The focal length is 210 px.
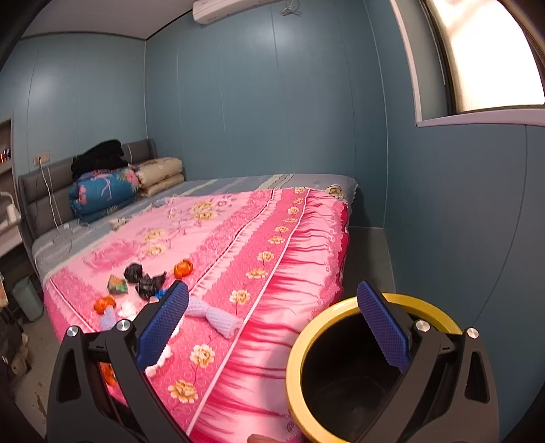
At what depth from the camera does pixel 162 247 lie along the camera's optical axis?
0.732m

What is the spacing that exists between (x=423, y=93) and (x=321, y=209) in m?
0.707

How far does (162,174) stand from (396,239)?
207.9 cm

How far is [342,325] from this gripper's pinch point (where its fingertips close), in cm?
24.0

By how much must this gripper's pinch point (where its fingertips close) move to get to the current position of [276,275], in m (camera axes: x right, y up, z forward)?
(0.005, -0.099, 0.386)

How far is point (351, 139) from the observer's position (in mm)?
1517

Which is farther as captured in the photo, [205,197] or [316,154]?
[316,154]

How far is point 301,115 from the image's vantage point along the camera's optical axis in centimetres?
157.9

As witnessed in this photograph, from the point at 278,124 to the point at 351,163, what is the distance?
2.319 feet

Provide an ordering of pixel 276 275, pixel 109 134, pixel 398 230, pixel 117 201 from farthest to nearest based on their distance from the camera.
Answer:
pixel 109 134, pixel 117 201, pixel 398 230, pixel 276 275

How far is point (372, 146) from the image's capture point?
57.90 inches

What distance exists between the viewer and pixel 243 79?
1.601m

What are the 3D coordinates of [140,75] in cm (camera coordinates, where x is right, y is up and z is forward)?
(-179.1, 194.7, 185.0)

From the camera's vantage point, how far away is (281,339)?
327 mm

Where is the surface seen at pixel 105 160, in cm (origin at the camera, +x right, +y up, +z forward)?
(-144.0, 52.1, 130.4)

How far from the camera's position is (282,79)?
58.97 inches

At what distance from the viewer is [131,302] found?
0.409m

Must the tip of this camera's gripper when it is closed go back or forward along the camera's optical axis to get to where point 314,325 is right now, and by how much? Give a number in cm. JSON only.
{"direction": "forward", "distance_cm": 15.1}

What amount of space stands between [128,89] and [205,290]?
2800 millimetres

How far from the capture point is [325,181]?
1.435 meters

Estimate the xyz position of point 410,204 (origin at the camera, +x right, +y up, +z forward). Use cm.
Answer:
(67.6, 8.6, 87.9)

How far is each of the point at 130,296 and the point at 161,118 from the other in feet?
7.839

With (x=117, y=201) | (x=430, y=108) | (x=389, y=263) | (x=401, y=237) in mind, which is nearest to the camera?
(x=430, y=108)

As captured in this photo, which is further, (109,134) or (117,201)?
(109,134)

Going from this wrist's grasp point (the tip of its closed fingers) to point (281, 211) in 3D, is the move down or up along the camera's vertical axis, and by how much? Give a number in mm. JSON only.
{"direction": "up", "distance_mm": 82}

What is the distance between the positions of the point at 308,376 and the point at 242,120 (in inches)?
76.81

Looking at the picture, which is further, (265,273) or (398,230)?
(398,230)
